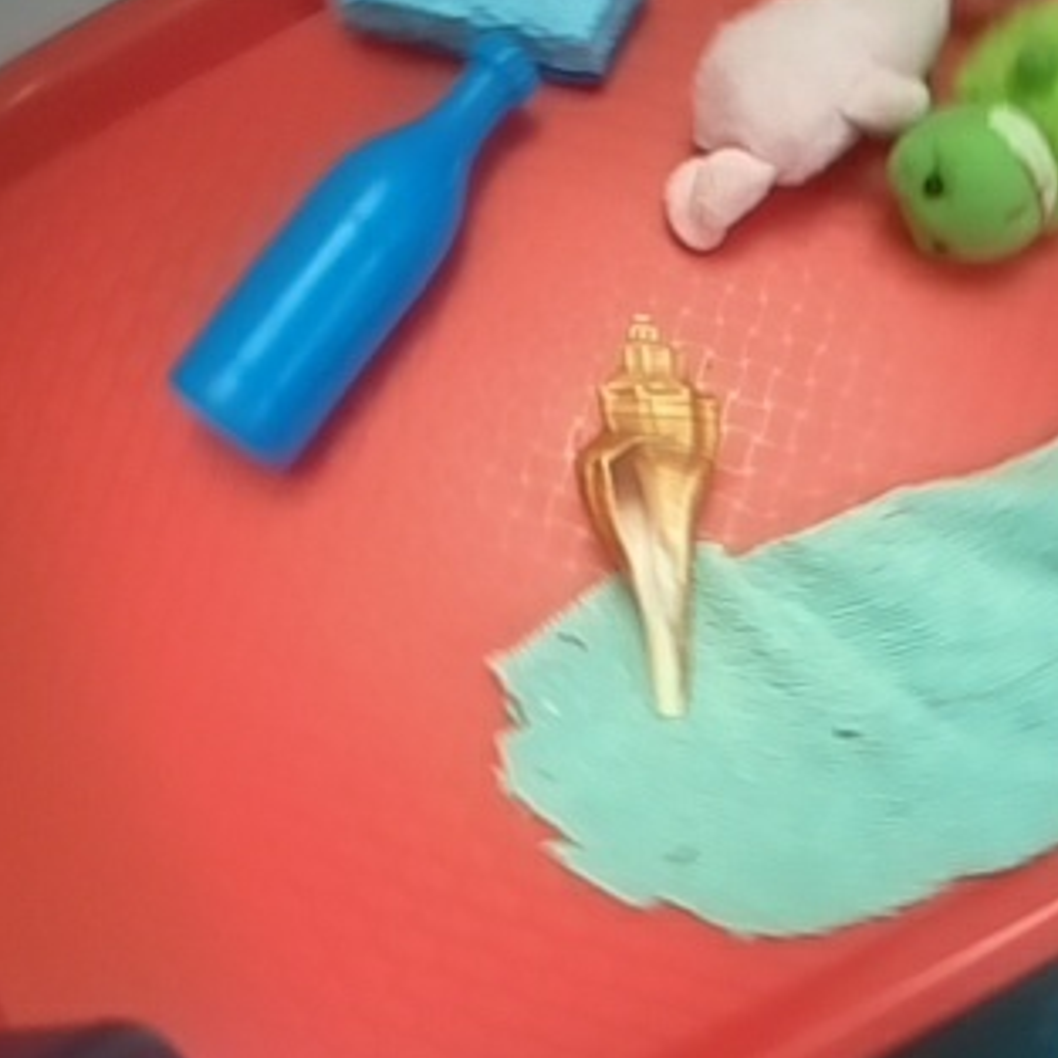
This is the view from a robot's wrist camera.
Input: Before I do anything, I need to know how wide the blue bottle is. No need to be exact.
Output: Close to 3 centimetres.
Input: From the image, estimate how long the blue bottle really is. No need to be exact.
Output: 11 centimetres, roughly.
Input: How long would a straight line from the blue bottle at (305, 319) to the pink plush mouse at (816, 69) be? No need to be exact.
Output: About 12 centimetres.
